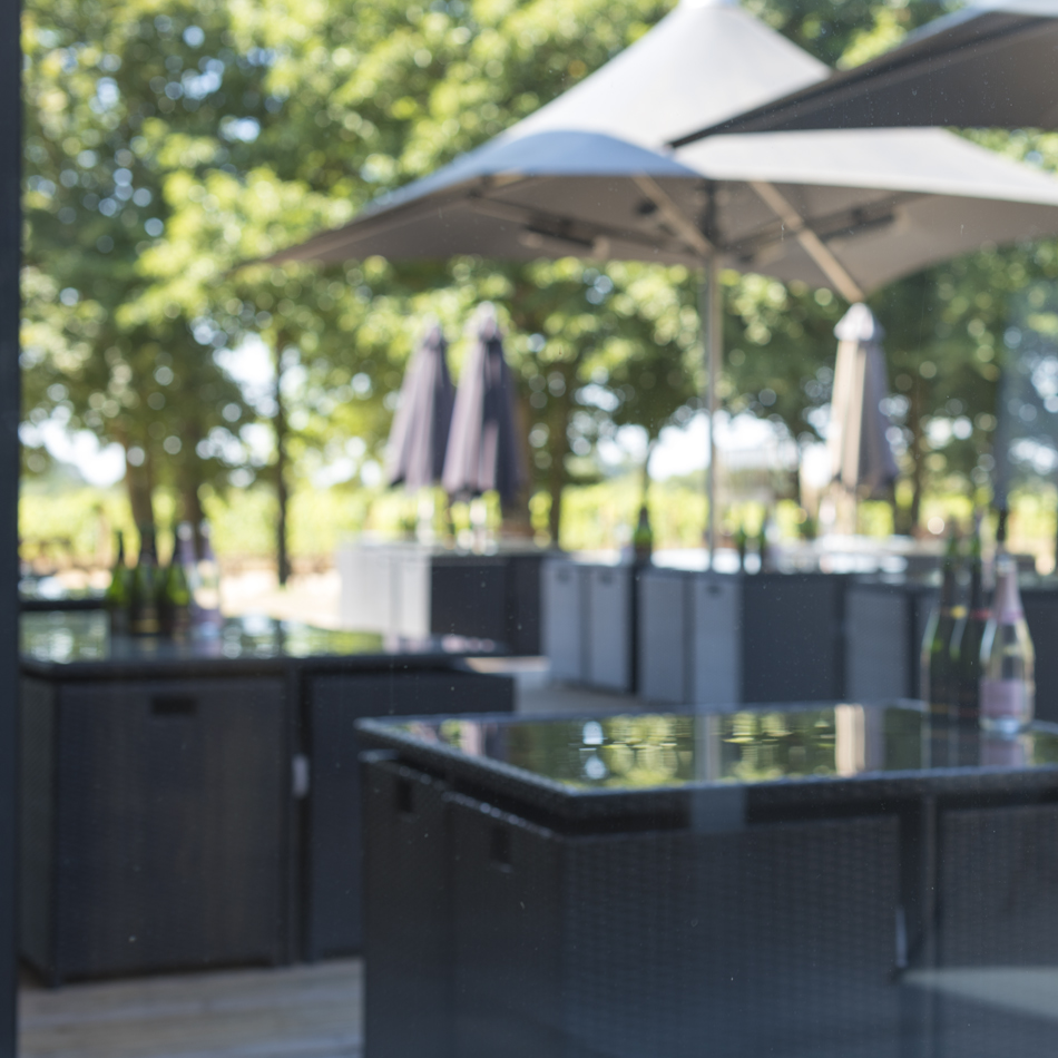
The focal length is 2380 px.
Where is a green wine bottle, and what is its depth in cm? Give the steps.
Position in the image: (972, 633)
Endpoints: (966, 716), (978, 513)
Apparent size = √((978 − 966)² + (716 − 513)²) = 203 px
Physical size ≈ 32.2 cm
Distance = focal length × physical size ÷ apparent size = 2380 × 32.2 ÷ 203 = 377.5 cm
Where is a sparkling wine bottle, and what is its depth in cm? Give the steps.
Position in the image: (944, 630)
Endpoints: (936, 713), (956, 523)
Apparent size = √((956 − 936)² + (713 − 523)²) = 191 px
Physical size ≈ 31.0 cm
Distance = focal length × physical size ÷ apparent size = 2380 × 31.0 ÷ 191 = 386.3 cm
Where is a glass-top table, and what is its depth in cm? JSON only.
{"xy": [728, 753], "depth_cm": 318.4}
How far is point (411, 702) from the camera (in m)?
3.222
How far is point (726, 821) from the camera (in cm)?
319.7
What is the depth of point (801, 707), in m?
3.185
